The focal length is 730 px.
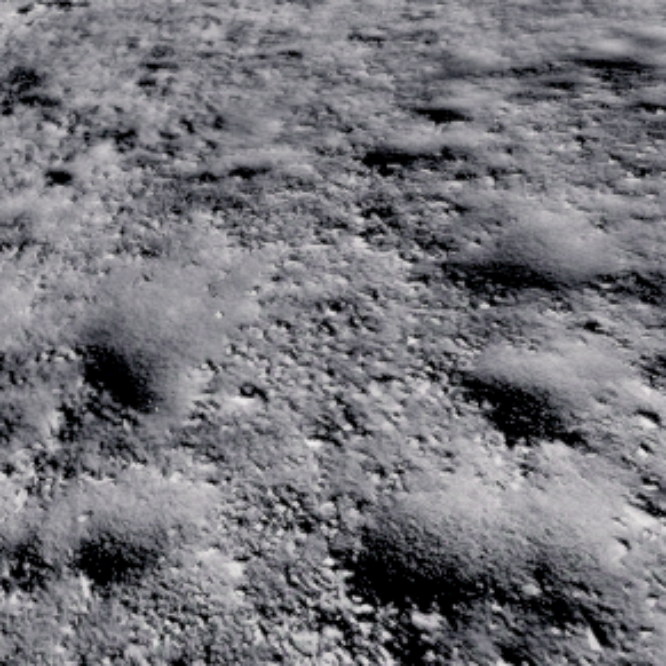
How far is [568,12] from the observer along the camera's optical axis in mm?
8950

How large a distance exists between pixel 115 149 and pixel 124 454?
196 inches

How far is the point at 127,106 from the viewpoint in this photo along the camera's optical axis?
30.7 feet

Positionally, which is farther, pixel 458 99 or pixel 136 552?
pixel 458 99

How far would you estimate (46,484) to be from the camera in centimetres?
401

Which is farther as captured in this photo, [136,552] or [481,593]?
[136,552]

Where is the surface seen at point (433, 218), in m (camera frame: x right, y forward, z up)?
(0.75, 5.43, 0.88)

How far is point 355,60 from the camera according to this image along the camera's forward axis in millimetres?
9087

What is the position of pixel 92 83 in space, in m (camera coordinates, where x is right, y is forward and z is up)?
(-3.73, 10.72, 3.87)

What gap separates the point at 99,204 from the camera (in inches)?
269

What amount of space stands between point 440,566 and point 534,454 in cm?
71

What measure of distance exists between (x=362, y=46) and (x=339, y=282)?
5808 millimetres

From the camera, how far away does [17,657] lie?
326 centimetres

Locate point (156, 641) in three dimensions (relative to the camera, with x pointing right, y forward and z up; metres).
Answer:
(-0.70, 3.19, -1.17)

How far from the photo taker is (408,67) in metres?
8.44

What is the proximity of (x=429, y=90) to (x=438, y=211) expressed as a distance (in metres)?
2.78

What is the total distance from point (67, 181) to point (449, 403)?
530cm

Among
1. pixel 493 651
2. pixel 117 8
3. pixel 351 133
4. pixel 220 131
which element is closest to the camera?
pixel 493 651

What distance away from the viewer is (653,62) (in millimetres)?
7054

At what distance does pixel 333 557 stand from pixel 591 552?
3.40ft

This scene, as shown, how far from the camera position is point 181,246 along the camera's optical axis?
5848 millimetres

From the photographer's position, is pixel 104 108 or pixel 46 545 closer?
pixel 46 545

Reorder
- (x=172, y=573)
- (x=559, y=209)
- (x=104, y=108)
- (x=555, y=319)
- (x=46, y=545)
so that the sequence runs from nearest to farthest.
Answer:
(x=172, y=573)
(x=46, y=545)
(x=555, y=319)
(x=559, y=209)
(x=104, y=108)
